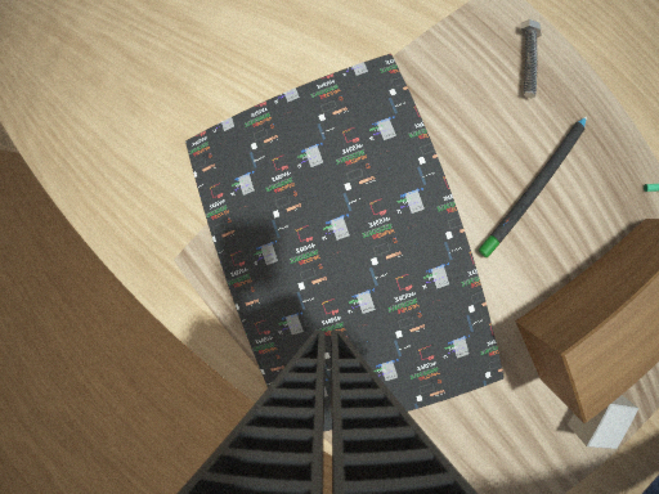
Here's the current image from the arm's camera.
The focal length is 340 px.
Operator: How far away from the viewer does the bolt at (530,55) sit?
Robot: approx. 0.188 m
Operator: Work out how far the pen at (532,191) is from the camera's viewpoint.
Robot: approx. 0.197 m
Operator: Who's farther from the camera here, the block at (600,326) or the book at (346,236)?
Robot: the book
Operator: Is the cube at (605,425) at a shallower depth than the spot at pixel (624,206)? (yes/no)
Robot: yes
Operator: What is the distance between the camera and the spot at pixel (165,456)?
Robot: approx. 0.398 m
